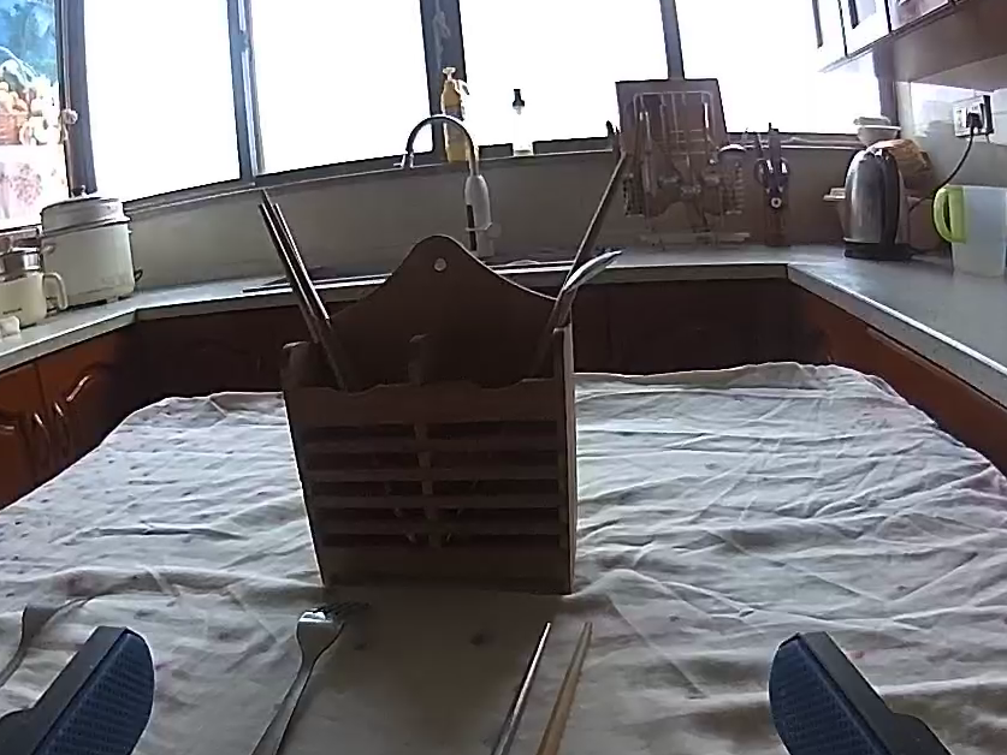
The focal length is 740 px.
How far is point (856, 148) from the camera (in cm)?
167.8
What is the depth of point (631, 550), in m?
0.414
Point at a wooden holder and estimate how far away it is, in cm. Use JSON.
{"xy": [437, 483], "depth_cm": 38.0}
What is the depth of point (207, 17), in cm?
209.3
